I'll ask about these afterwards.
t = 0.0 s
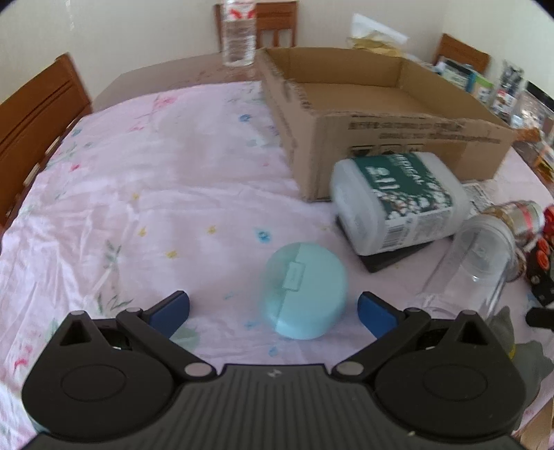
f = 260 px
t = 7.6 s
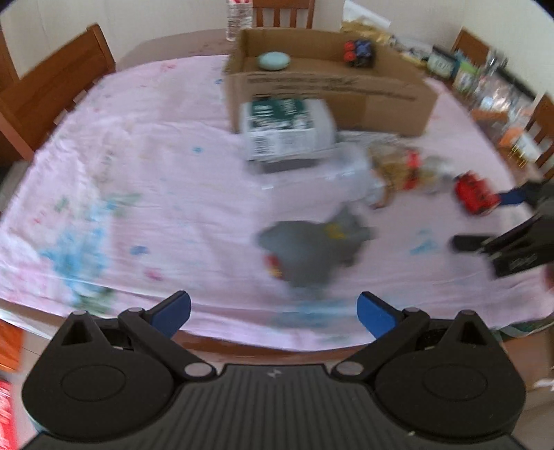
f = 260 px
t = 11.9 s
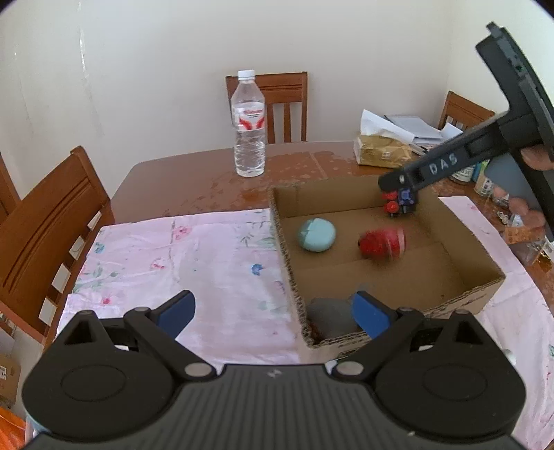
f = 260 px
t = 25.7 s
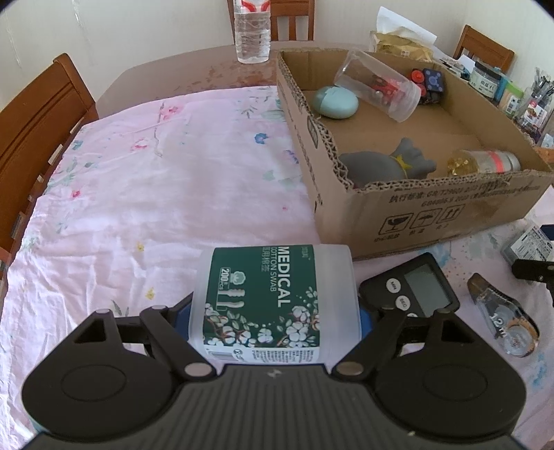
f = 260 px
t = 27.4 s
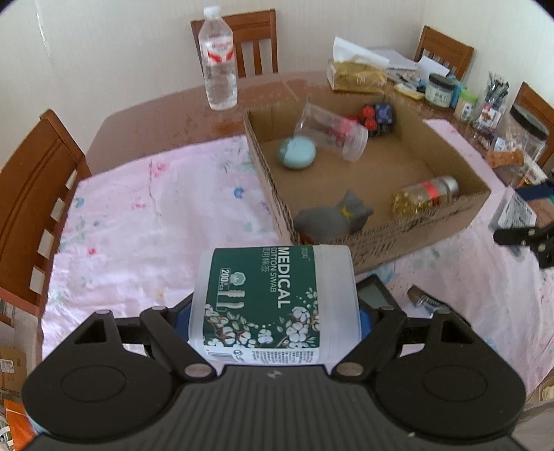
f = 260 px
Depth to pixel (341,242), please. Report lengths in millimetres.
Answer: approximately 192 mm
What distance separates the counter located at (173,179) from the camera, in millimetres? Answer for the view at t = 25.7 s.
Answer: approximately 225 mm
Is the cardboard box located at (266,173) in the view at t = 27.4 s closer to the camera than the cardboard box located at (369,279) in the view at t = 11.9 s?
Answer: yes
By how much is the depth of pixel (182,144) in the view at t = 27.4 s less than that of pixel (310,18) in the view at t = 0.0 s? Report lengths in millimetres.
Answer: 531 mm
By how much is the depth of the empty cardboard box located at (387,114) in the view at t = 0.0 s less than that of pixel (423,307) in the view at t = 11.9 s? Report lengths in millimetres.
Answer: 119 mm
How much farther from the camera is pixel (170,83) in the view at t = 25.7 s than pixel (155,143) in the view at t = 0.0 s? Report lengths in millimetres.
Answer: 121 mm
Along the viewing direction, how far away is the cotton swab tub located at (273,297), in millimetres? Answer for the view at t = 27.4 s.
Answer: approximately 117 mm
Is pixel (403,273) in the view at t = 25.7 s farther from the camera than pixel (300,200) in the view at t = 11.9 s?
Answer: no
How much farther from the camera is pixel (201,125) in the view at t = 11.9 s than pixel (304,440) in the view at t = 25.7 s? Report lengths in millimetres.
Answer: 1163 mm
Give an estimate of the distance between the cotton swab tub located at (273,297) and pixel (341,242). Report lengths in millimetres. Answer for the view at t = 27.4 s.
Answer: approximately 95 mm
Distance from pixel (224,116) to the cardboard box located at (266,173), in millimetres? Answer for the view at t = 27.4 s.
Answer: approximately 288 mm
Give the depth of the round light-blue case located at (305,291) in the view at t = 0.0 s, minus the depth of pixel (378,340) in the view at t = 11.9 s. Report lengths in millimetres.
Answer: 59 mm
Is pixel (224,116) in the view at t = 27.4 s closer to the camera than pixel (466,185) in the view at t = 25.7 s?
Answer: no
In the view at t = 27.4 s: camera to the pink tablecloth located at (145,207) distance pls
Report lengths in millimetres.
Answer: approximately 324 mm
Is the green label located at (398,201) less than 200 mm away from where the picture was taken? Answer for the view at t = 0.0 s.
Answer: yes
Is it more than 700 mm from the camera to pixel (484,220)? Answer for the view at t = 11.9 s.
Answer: no
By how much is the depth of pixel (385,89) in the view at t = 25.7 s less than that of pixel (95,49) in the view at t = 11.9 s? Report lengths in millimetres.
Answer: 575 mm
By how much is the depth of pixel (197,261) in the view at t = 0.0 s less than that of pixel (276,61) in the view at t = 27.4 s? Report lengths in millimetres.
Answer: 874 mm
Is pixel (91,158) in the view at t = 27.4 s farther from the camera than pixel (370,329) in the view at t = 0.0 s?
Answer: yes
